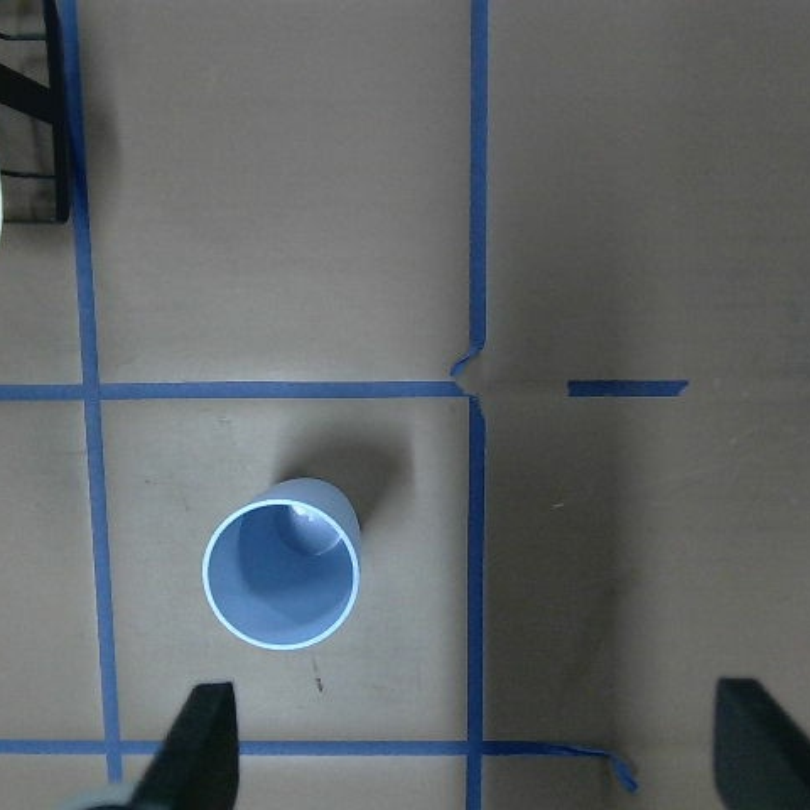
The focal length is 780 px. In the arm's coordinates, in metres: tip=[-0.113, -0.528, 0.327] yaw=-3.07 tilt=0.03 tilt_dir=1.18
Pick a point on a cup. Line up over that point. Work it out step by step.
Cup: at (282, 556)
Spot straight below the gripper: (447, 428)
Error right in the picture ≈ -0.103 m
Error up in the picture ≈ -0.077 m
Picture right, in the arm's axes = (cos(yaw), sin(yaw)) = (cos(-3.07), sin(-3.07)) = (-0.997, -0.072)
Picture up, in the arm's axes = (-sin(yaw), cos(yaw)) = (0.072, -0.997)
Move = error right · picture right + error up · picture up = -0.103 · (-0.997, -0.072) + (-0.077) · (0.072, -0.997) = (0.097, 0.084) m
Target = tip + move = (-0.113, -0.528) + (0.097, 0.084) = (-0.016, -0.444) m
Length of the move = √(0.097² + 0.084²) = 0.128 m
Already lined up (within 0.02 m)? 0.128 ≥ 0.02, so no
